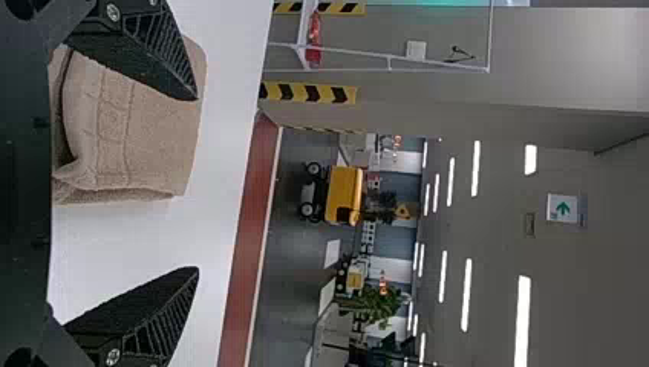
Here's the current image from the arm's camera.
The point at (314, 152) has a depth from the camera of 4.73 meters.
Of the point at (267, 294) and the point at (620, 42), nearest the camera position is the point at (620, 42).
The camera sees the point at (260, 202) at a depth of 2.94 meters.
